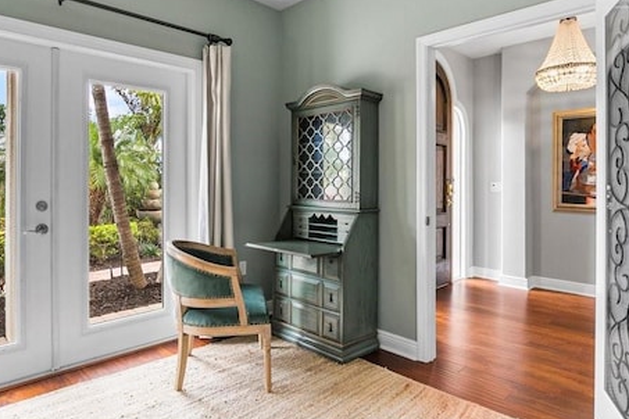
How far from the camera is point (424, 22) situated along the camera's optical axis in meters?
2.78

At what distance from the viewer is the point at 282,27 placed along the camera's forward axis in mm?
3644

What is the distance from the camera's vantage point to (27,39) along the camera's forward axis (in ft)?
7.36

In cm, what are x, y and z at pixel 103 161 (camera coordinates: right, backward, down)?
(-137, -269, -31)

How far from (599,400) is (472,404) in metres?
0.54

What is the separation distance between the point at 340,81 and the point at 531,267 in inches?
123

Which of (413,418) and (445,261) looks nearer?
(413,418)

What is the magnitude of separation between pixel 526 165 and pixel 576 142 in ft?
1.64

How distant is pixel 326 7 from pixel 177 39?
1181 millimetres

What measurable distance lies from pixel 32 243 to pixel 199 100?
1439 mm

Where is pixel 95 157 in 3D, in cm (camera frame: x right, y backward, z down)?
(-140, -265, -33)

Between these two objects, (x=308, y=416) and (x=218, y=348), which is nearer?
(x=308, y=416)

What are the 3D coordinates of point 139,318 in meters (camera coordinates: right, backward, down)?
(-1.20, -2.94, 0.74)

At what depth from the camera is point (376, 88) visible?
304 centimetres

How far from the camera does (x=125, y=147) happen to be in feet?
9.18

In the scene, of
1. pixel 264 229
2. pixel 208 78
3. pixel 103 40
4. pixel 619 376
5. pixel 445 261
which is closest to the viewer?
pixel 619 376

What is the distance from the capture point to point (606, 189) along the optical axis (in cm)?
209

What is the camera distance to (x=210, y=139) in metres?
3.06

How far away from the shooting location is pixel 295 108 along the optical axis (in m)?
3.27

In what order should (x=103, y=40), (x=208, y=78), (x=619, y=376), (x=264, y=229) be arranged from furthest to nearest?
(x=264, y=229) → (x=208, y=78) → (x=103, y=40) → (x=619, y=376)

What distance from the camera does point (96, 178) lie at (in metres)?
2.66

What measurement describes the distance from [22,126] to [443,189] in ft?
13.5

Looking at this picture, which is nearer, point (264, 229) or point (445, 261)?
point (264, 229)
